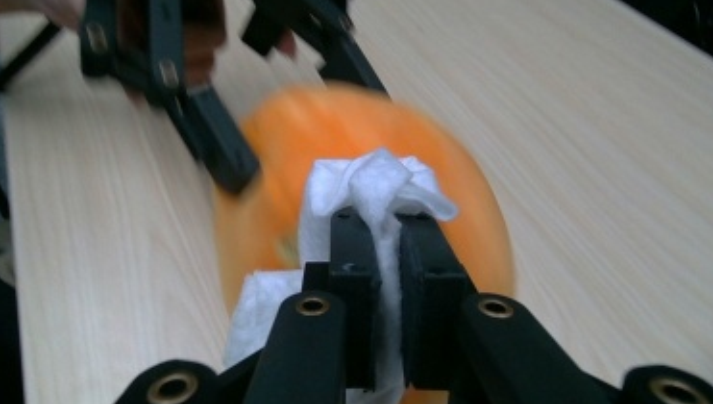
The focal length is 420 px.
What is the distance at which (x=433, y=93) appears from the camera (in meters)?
0.34

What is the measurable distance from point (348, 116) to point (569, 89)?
316 millimetres

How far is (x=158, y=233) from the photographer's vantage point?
23.4 cm

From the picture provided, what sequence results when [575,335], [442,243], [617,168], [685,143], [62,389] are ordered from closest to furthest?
[442,243]
[62,389]
[575,335]
[617,168]
[685,143]

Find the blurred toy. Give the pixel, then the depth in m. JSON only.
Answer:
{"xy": [364, 131], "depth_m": 0.119}

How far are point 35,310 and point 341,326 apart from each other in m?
0.21

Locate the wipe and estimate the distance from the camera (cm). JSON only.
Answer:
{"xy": [373, 189], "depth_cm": 9.3}

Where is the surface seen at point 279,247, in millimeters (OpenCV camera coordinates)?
(-20, 12, 110)

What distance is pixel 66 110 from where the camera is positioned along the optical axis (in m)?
0.28

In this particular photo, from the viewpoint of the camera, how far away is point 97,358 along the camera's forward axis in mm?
189

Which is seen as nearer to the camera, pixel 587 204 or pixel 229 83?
pixel 587 204

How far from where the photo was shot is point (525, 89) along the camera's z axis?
36.0cm

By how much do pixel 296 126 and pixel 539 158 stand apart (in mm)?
240

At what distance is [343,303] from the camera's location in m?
0.07

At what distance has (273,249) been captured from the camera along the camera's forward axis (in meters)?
0.11

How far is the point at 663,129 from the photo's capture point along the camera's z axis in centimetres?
34.8

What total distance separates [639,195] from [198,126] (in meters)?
0.30

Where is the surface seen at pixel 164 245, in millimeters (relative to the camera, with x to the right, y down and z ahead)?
(-108, 24, 230)
